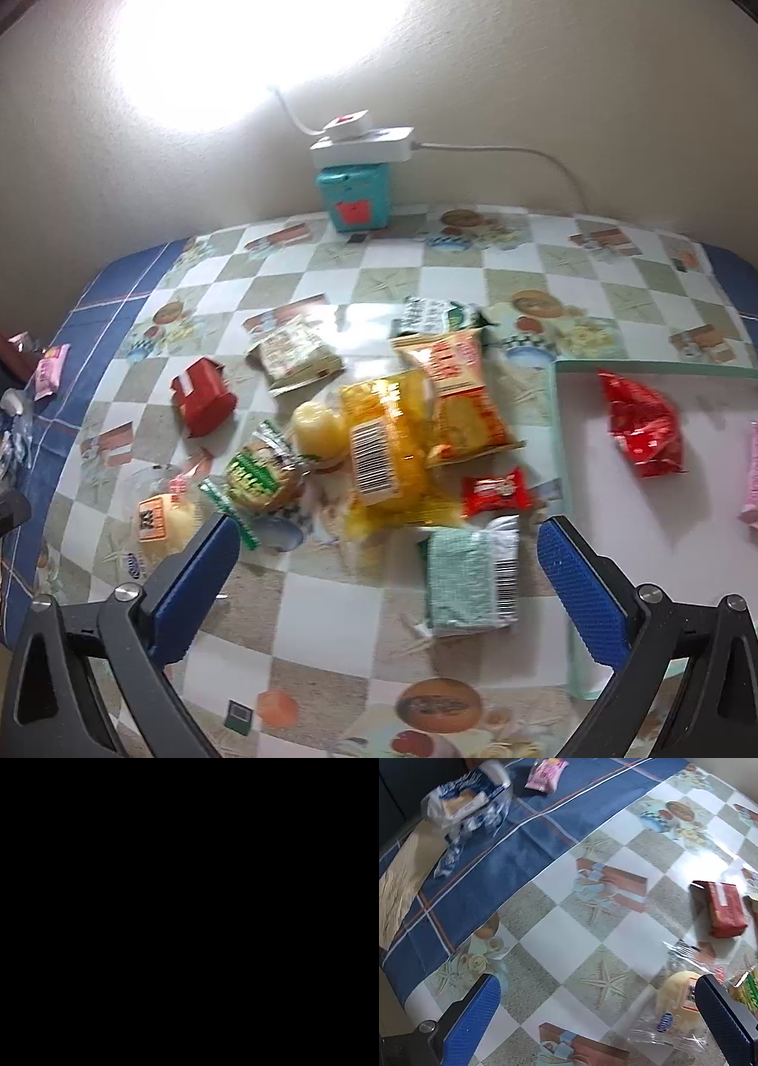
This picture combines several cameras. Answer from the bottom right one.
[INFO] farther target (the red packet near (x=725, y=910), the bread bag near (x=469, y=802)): bread bag
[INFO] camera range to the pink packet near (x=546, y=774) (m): 0.344
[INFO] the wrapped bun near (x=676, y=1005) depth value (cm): 17.8
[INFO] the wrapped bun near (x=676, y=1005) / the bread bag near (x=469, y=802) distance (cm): 38.5
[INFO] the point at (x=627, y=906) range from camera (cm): 26.8
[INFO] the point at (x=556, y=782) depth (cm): 36.0
